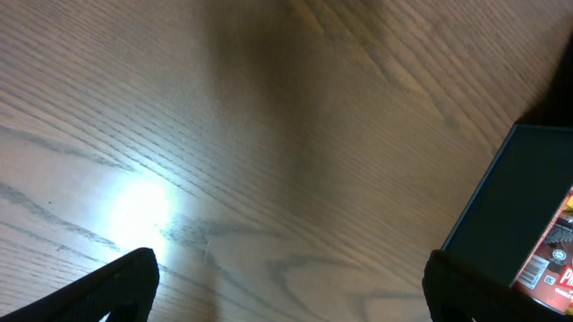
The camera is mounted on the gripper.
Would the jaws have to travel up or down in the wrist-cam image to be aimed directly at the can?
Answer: Down.
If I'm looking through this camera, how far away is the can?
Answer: 12.5 inches.
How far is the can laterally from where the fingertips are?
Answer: Right 11.1 inches.
